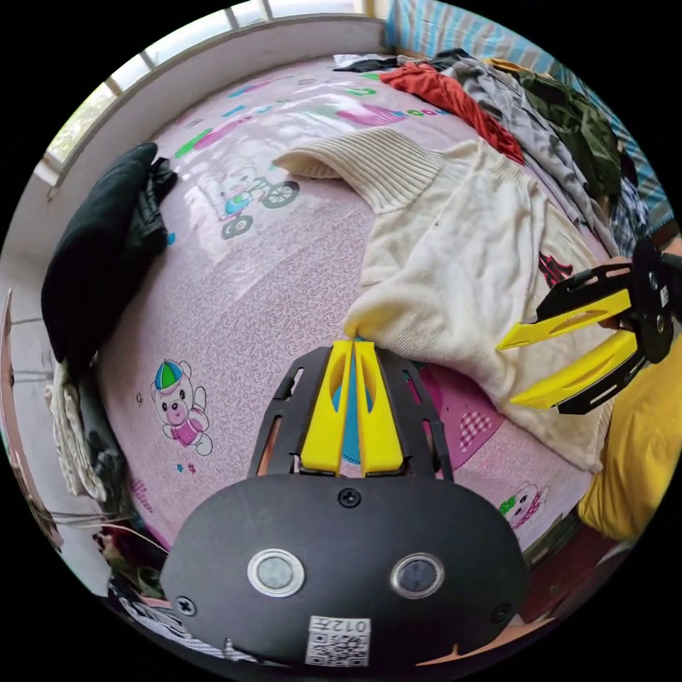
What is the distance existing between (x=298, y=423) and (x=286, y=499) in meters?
0.031

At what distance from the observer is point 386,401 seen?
0.084 meters

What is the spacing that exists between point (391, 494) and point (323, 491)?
20 millimetres

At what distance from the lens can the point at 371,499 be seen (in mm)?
46

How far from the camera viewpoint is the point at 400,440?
0.069m

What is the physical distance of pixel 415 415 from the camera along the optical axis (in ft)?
0.255

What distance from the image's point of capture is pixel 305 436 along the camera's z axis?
7.0cm

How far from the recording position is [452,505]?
0.138ft

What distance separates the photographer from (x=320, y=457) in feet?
0.209

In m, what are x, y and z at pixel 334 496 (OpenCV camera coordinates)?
(-0.003, 0.042, 0.047)

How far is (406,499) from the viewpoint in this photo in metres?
0.045

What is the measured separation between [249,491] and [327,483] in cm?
2.4

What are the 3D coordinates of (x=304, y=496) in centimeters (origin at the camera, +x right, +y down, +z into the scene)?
(-1.1, 4.2, 4.6)

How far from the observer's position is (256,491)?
4.6cm

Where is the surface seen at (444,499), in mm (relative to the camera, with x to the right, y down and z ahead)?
(30, 45, 44)
